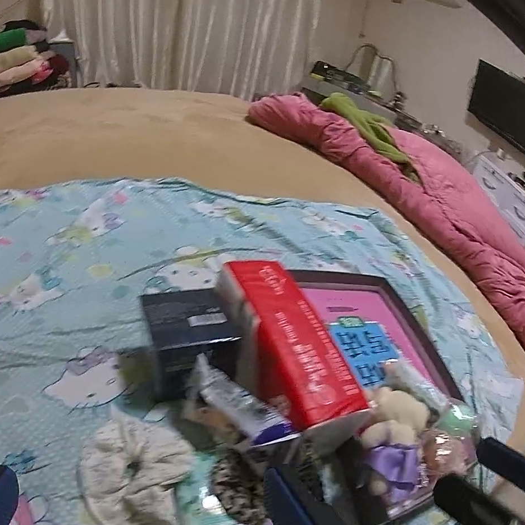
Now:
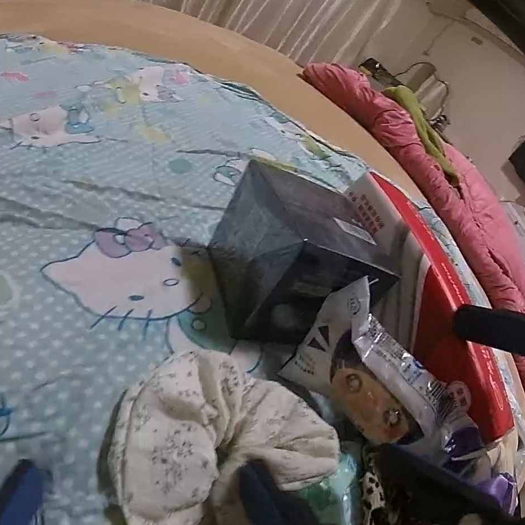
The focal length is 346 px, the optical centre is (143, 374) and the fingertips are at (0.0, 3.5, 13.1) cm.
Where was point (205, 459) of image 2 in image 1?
[114, 467]
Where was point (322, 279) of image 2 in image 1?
[183, 361]
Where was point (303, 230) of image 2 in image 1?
[161, 339]
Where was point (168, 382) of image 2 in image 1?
[98, 436]
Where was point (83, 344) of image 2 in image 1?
[64, 424]
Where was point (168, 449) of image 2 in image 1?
[99, 465]
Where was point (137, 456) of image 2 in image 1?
[86, 470]
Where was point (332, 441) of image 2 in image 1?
[189, 456]
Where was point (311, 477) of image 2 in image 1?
[177, 476]
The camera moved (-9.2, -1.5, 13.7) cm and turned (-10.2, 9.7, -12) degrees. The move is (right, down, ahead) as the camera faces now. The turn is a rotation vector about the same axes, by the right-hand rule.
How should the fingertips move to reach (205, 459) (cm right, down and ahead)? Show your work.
Match in image 1: (114, 467)
Lens distortion: small
Corrected for the turn = (114, 467) rotated by (10.2, -9.7, 12) degrees = (43, 391)
Disparity in x = 43 − 205 = -162 px
Pixels from centre = 43 − 143 = -100 px
Depth = (focal length × move right − pixels from centre × move ahead) / disparity = (346 × (-9.2) − (-100) × 13.7) / (-162) = (-3183.2 − (-1370)) / (-162) = -1813.2 / (-162) = 11.2 cm
Right of the camera = (x − centre x) × depth / focal length = (205 − 143) × 11.2 / 346 = 2.0 cm
Down from the camera = (y − centre y) × depth / focal length = (459 − 374) × 11.2 / 346 = 2.8 cm
Offset = (right, down, depth) − fingertips = (2.0, 2.8, 11.2) − (0.0, 3.5, 13.1) = (2.0, -0.7, -1.9) cm
Would closing now pinch that exact spot? maybe
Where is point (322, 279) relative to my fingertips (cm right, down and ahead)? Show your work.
Match in image 1: (183, 361)
Lens distortion: too large to triangulate
Depth by eye ≈ 14.1 cm
Right of the camera ≈ 8.3 cm
Down from the camera ≈ -4.4 cm
Offset = (right, down, depth) − fingertips = (8.3, -4.4, 14.1) − (0.0, 3.5, 13.1) = (8.3, -7.9, 1.0) cm
Would closing now pinch that exact spot? no
